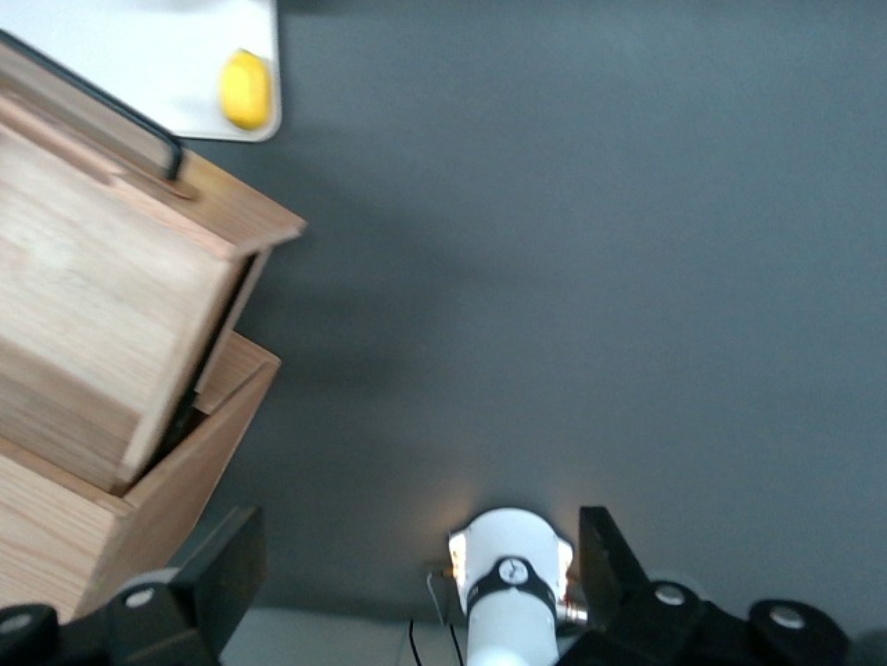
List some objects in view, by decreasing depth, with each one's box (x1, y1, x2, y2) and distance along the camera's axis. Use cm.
- white tray: [0, 0, 281, 142], 60.8 cm
- yellow lemon: [220, 50, 272, 130], 58.9 cm
- wooden drawer box: [0, 334, 279, 622], 42.9 cm
- wooden drawer box: [0, 35, 304, 495], 42.1 cm

